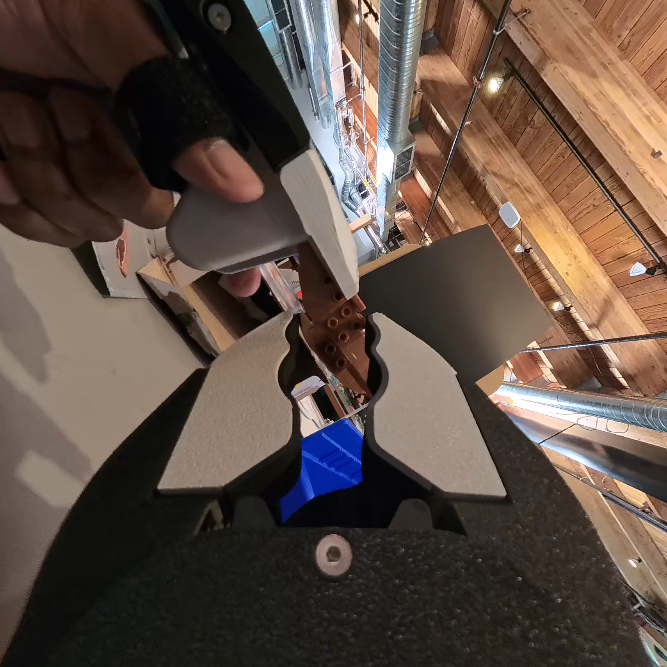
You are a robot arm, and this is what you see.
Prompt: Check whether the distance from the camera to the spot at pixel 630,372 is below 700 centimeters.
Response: yes

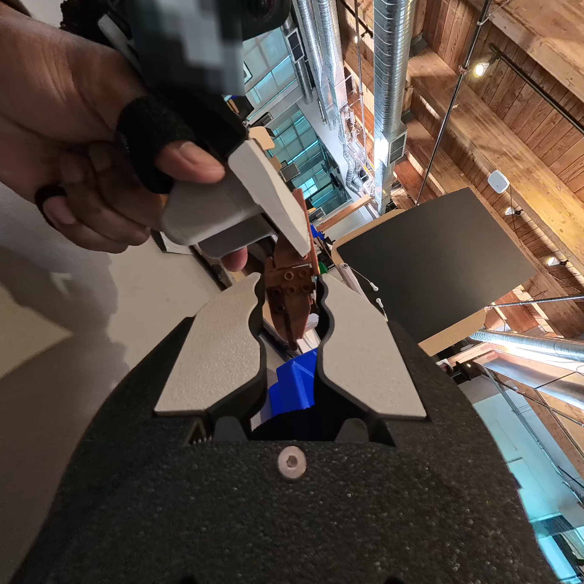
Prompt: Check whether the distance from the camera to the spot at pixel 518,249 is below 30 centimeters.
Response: no

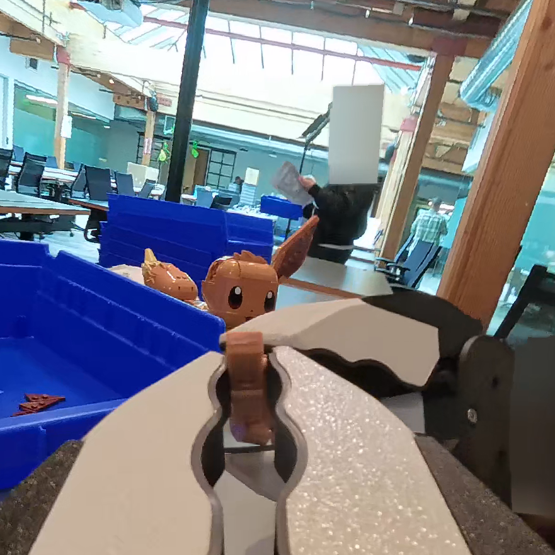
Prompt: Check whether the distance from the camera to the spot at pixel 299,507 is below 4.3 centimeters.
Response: no

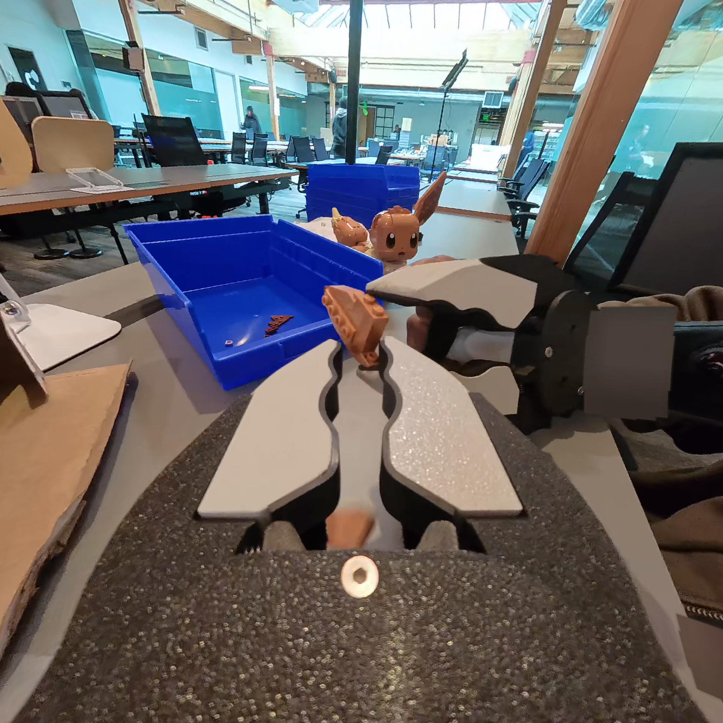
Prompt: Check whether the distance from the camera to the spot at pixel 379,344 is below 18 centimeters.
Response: yes

